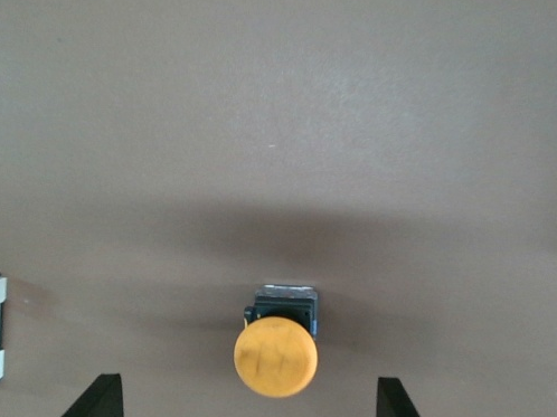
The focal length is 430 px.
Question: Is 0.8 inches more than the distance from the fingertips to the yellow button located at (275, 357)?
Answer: no

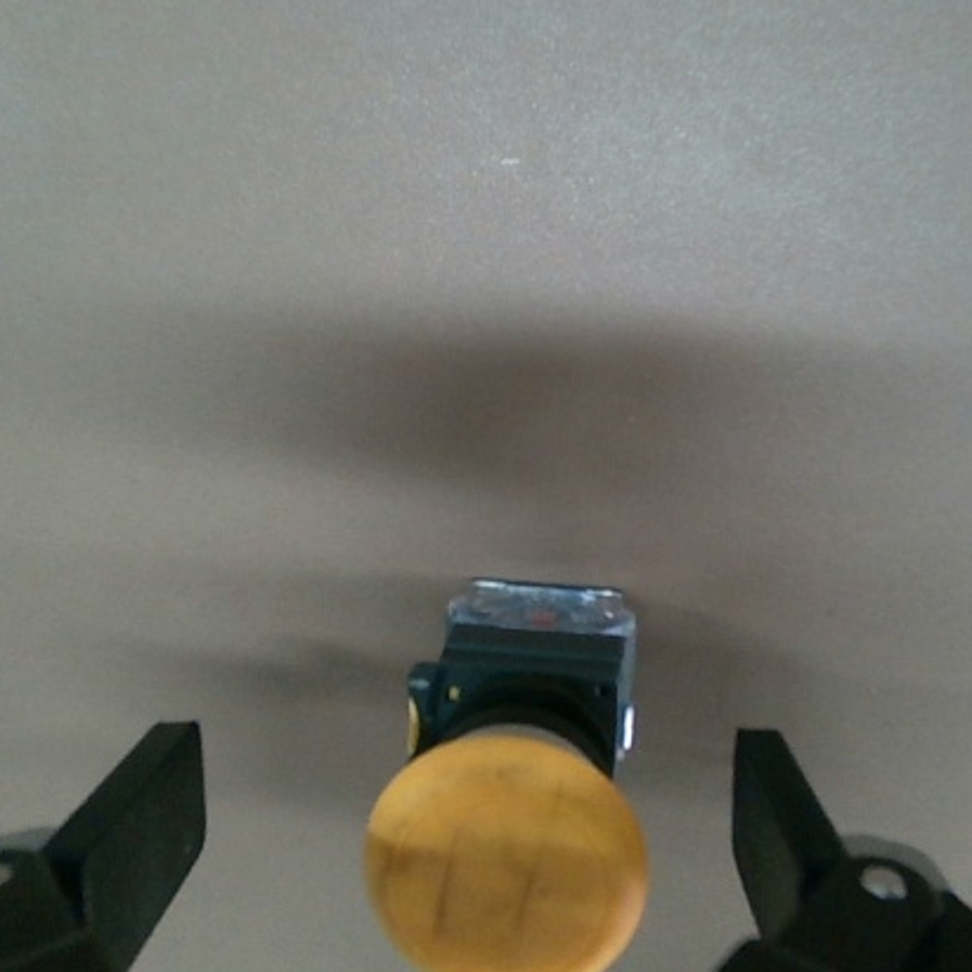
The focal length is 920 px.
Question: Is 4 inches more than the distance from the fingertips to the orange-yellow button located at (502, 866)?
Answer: yes

